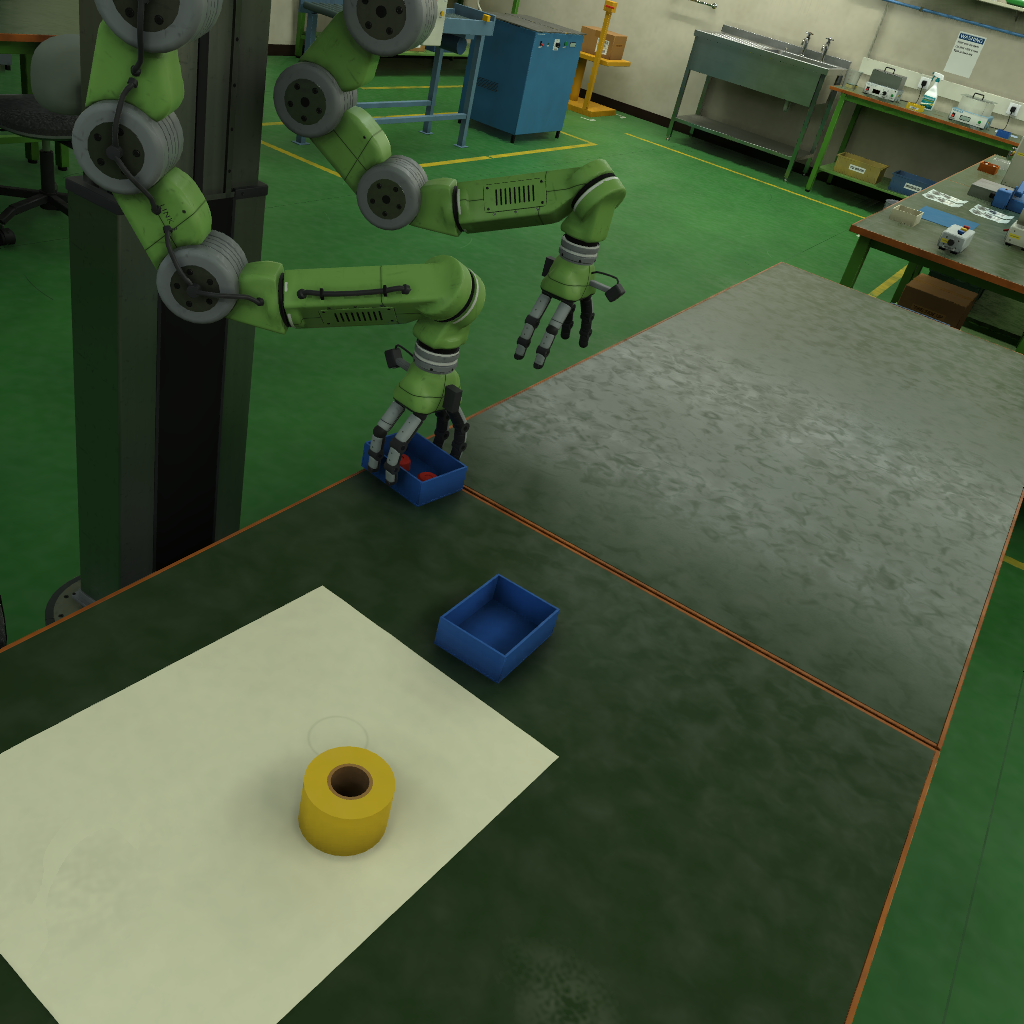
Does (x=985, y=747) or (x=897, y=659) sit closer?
(x=897, y=659)

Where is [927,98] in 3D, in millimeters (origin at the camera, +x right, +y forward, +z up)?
(3294, 7450, 3278)

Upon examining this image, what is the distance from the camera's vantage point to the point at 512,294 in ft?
13.890

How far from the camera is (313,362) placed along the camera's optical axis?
10.632 feet

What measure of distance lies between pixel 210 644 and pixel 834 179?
856.3 centimetres

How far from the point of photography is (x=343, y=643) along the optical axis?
1039mm

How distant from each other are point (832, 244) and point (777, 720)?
6035 millimetres

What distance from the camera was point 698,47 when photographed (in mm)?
7946

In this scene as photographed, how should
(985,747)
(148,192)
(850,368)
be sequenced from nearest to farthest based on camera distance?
(148,192) < (850,368) < (985,747)

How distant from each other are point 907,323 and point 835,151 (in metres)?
6.504

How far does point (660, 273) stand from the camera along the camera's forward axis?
196.75 inches

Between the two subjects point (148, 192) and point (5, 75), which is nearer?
point (148, 192)

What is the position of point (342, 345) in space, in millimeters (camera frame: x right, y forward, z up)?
(-614, 3404, 603)

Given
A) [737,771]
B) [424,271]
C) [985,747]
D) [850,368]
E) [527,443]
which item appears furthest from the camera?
[985,747]

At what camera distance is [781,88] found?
771.6 centimetres

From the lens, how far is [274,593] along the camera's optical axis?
108.3 centimetres

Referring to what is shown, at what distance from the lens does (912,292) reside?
4299mm

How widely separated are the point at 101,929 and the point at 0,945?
0.068m

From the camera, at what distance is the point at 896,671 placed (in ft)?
4.013

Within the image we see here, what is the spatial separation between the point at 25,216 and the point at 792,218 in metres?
5.134

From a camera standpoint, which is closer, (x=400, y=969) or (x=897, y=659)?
(x=400, y=969)

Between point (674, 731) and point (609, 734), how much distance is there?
7.9 cm

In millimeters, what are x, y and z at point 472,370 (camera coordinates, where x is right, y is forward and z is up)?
(-146, 3471, 523)
